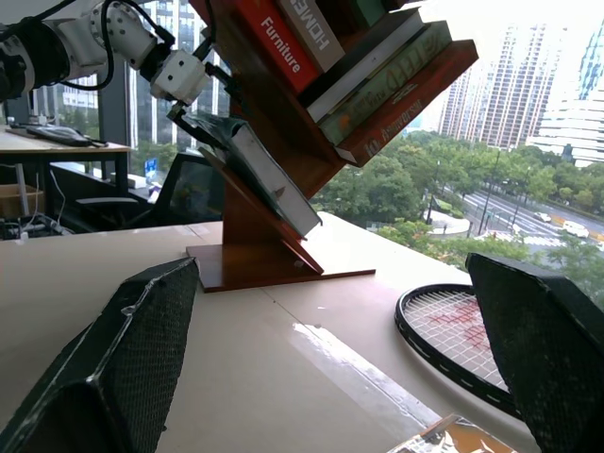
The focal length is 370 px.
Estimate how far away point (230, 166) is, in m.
0.514
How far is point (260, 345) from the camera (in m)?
0.389
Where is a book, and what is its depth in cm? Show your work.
Pixel: (406, 104)
Opposite edges: (399, 90), (419, 113)
Apparent size = √((419 - 399)² + (113 - 90)²) = 30 px
Real size ≈ 4.2 cm
Depth = focal length · real size / apparent size = 370 · 4.2 / 30 = 51.8 cm
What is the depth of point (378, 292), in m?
0.530
